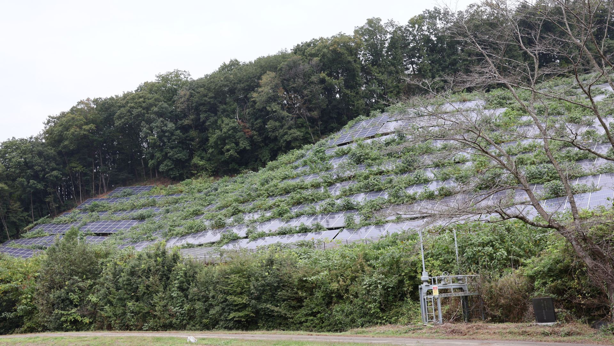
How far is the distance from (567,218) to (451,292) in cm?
452

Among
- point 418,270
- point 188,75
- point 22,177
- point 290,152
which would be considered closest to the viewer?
point 418,270

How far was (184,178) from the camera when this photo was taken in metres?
57.3

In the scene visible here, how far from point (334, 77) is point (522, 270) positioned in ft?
135

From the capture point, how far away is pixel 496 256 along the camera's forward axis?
51.3 feet

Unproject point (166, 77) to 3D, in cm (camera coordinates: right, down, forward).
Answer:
(-2078, -1413, 6644)

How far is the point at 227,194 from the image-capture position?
41125 mm

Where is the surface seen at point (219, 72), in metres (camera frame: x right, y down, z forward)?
(-12.14, -13.96, 62.50)

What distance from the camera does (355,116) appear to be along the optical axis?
5303 centimetres

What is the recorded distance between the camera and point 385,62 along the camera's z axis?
172ft

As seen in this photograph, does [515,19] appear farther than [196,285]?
No

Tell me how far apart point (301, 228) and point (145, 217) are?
22474 mm

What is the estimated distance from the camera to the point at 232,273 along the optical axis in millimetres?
20125

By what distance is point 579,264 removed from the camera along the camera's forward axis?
13.1 metres

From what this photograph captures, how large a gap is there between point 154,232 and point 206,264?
616 inches

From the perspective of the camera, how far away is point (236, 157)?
174 ft

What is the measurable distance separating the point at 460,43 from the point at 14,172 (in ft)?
191

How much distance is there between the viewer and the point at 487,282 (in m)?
15.2

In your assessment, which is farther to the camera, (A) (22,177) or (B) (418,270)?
(A) (22,177)

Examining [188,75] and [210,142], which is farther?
[188,75]

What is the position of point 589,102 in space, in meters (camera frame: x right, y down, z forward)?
(20.25, -5.04, 32.31)

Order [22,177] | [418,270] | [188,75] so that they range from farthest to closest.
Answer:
1. [188,75]
2. [22,177]
3. [418,270]

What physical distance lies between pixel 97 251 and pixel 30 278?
4000 millimetres
